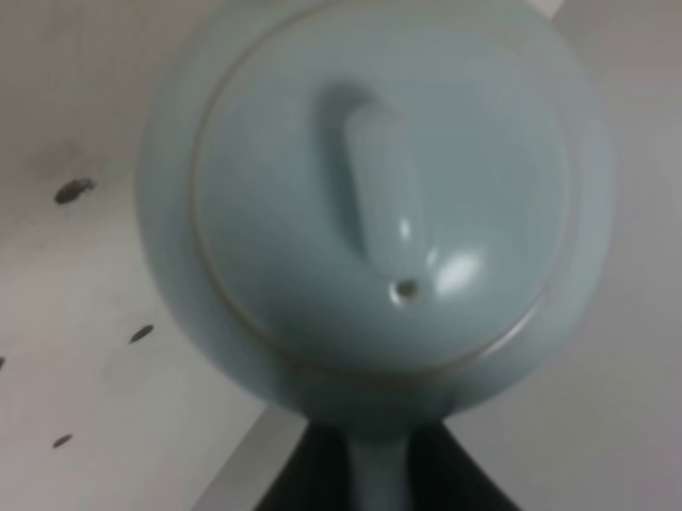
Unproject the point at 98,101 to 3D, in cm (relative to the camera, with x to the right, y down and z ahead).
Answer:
(-7.5, -4.9, 20.1)

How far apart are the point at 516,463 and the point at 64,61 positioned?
16.27 inches

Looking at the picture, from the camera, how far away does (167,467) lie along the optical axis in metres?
0.46

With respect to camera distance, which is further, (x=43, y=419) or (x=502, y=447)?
(x=502, y=447)

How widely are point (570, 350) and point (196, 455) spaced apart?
28.2 cm

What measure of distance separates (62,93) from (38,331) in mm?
110

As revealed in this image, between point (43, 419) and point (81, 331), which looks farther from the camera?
point (43, 419)

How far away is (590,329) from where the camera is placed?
17.23 inches

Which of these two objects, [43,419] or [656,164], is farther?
[656,164]

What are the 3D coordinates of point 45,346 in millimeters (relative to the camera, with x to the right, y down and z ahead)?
(-122, 36, 268)

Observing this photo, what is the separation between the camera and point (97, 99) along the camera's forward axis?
0.20 meters

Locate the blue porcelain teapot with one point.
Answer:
(373, 202)

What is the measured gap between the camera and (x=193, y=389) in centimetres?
40.4

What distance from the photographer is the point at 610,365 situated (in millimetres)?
436

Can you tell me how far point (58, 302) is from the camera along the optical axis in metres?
0.25

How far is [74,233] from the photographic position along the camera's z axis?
0.23m

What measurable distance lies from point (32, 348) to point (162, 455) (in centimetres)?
20.6

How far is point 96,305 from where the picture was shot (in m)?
0.27
